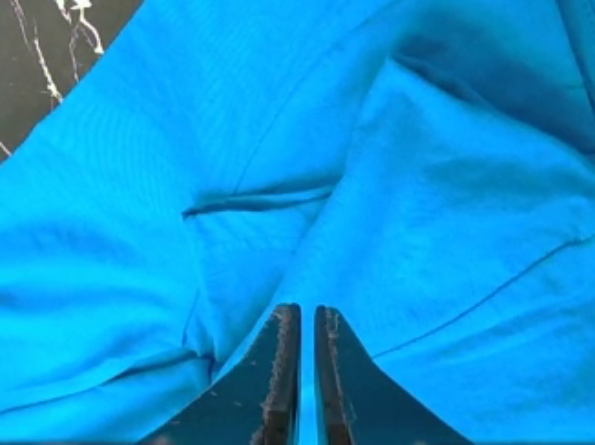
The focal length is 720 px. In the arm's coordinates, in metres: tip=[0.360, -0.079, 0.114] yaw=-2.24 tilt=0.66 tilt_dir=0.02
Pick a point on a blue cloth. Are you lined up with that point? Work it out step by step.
Blue cloth: at (349, 113)
Spot straight below the gripper: (429, 200)
Offset right in the picture ≈ -0.033 m
Offset up in the picture ≈ 0.021 m
Picture right, in the arm's axes = (cos(yaw), sin(yaw)) = (cos(-2.24), sin(-2.24)) = (-0.620, -0.784)
Picture up, in the arm's axes = (-sin(yaw), cos(yaw)) = (0.784, -0.620)
Move = offset right × picture right + offset up × picture up = -0.033 × (-0.620, -0.784) + 0.021 × (0.784, -0.620) = (0.037, 0.013) m
Target = tip + move = (0.360, -0.079) + (0.037, 0.013) = (0.397, -0.066) m
Length of the move = √(0.037² + 0.013²) = 0.039 m
Lined up (within 0.02 m)? 0.039 ≥ 0.02, so no
